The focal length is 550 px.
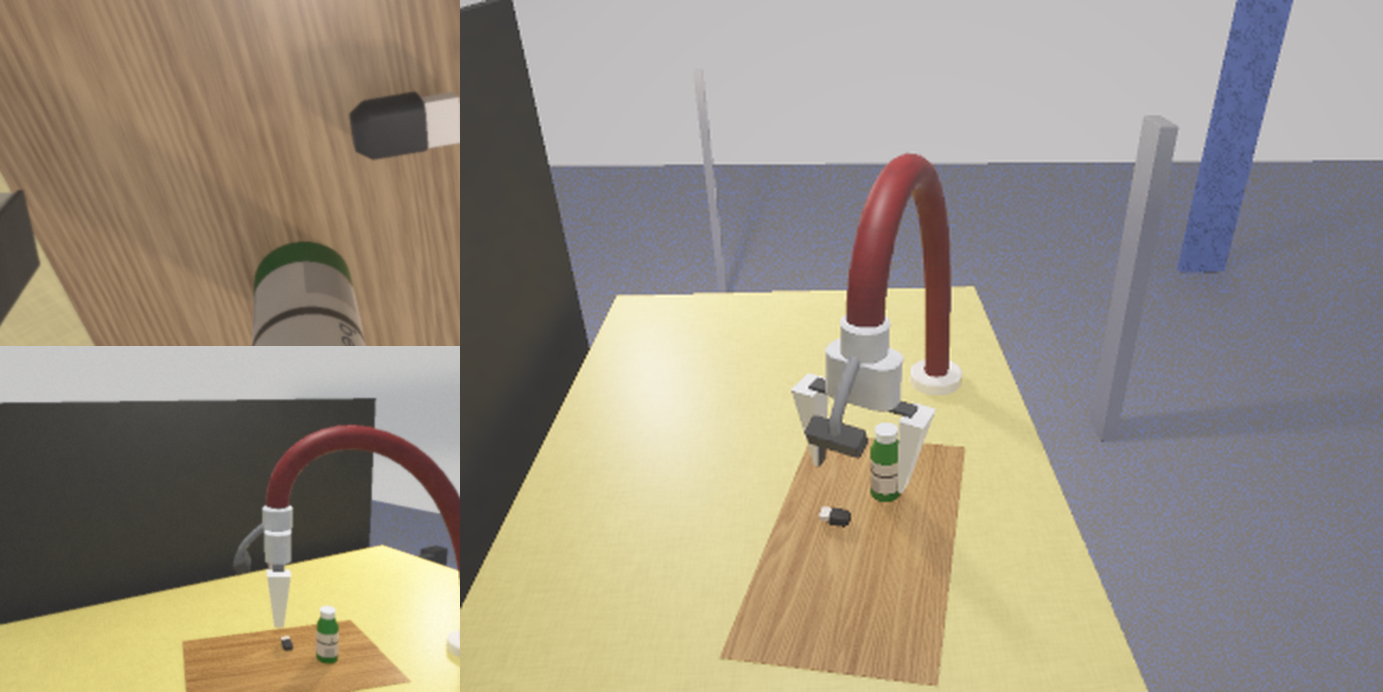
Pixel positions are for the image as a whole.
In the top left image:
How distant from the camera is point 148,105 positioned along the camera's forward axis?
0.217m

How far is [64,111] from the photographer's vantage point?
0.724 feet

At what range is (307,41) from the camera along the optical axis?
20.2 centimetres

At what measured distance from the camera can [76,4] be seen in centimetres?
20.2

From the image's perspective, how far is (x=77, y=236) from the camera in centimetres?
24.7

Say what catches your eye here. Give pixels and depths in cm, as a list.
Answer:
- plug (404, 124): 19.7 cm

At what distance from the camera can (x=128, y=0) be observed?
0.200 m

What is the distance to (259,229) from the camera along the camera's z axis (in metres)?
0.241

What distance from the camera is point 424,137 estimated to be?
19.9 centimetres
